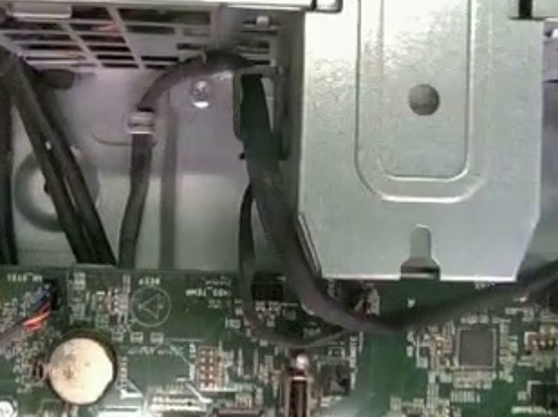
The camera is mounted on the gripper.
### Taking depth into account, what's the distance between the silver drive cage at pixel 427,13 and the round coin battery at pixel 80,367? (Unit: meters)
0.143

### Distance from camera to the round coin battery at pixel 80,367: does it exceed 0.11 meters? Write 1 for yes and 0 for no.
1

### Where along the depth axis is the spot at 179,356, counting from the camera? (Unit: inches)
8.8

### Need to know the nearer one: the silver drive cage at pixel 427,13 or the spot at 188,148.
silver drive cage at pixel 427,13

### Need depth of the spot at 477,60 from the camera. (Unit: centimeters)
14.5

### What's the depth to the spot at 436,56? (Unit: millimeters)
144

